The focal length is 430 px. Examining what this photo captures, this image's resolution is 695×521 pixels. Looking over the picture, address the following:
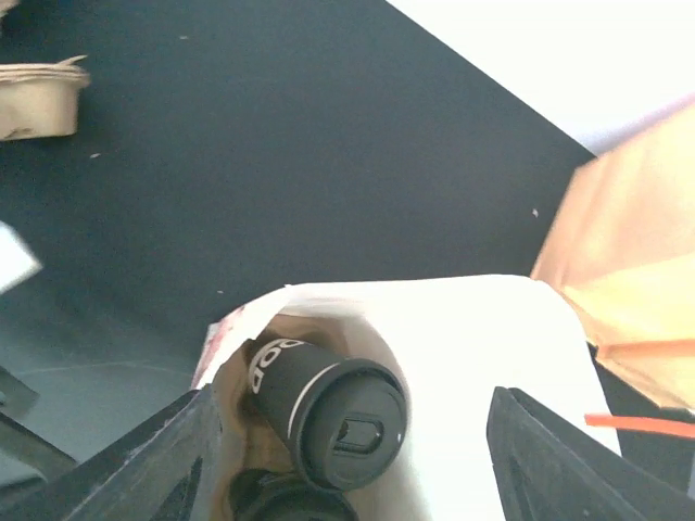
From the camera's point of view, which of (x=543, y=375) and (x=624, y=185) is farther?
(x=624, y=185)

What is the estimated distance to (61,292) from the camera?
0.362m

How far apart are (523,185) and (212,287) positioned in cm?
39.7

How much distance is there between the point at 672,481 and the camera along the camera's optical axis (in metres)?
0.491

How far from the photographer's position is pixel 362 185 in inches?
18.53

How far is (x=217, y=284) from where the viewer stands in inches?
15.78

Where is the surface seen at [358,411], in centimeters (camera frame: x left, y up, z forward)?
(-1.0, -9.1, 25.7)

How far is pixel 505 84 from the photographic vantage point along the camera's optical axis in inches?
22.28

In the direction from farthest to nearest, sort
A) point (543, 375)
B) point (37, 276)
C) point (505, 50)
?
point (505, 50), point (37, 276), point (543, 375)

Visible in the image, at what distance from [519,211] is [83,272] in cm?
47.9

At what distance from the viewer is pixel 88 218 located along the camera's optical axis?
383mm

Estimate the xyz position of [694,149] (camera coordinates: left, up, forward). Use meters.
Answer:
(-0.327, 0.105, 0.392)

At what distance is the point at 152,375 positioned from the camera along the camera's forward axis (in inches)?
14.44

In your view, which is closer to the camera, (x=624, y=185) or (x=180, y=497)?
(x=180, y=497)

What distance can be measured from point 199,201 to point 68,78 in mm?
142

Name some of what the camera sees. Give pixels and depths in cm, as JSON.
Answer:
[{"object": "takeout coffee", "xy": [331, 418], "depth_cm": 25.0}]

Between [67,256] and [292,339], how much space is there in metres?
0.214

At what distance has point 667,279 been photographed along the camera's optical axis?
35.7cm
